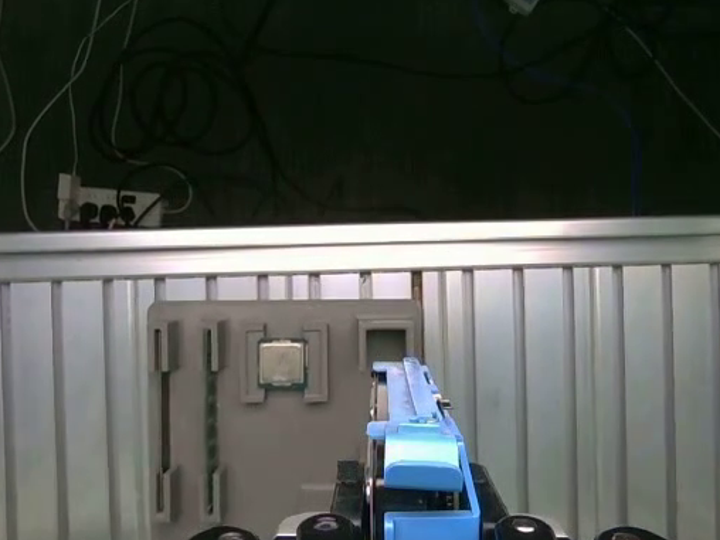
What's the distance to point column 207, row 197 from the camera position? A rough figure will do. Tell me briefly.
The scene depth at point column 207, row 197 is 4 ft.

Find the distance between point column 644, row 116 and the camera. A rough figure will do. Answer in a sentence.
Point column 644, row 116 has a depth from the camera of 4 ft.

I'd like the distance from the camera to point column 556, row 166. A rough figure will do. Tell me briefly.
The scene depth at point column 556, row 166 is 4 ft.

